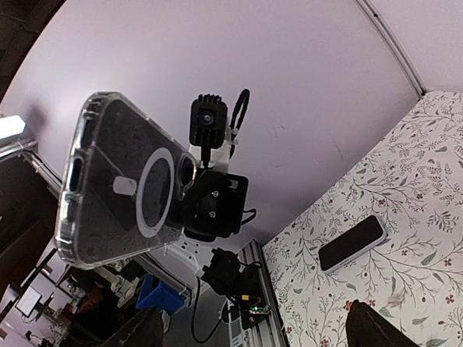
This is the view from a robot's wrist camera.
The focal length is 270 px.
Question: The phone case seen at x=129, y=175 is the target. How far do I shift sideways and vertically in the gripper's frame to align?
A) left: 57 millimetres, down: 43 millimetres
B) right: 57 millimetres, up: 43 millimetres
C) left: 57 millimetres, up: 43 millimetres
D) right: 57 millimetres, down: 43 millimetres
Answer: C

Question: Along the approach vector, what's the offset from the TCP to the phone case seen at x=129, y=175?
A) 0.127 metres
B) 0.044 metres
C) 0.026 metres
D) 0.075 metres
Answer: B

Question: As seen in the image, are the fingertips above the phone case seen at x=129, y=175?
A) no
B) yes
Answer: A

